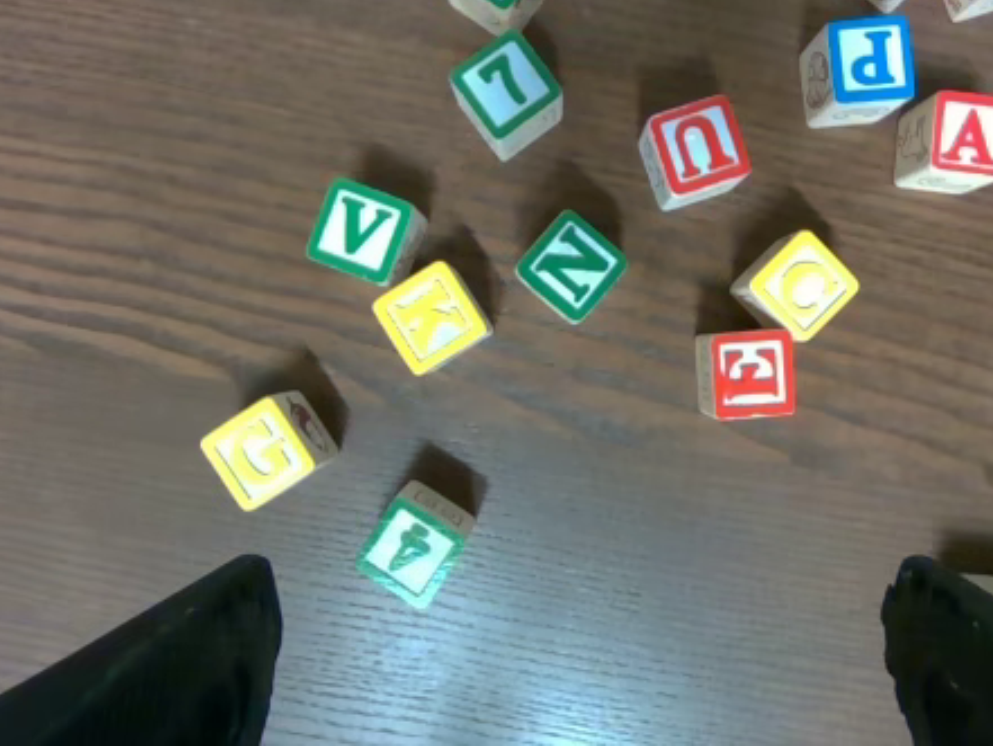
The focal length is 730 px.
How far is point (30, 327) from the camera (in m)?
0.28
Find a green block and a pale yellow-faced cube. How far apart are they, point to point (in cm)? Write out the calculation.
Green block: at (575, 262), depth ~ 25.6 cm
Pale yellow-faced cube: at (428, 314), depth ~ 25.4 cm
Gap in the image plane ~ 5.4 cm
Depth gap = 25.6 - 25.4 = 0.2 cm
Distance = sqrt(gap in the image plane**2 + depth gap**2) = sqrt(5.4**2 + 0.2**2) = 5.4 cm
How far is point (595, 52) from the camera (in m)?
0.29
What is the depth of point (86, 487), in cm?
28.0
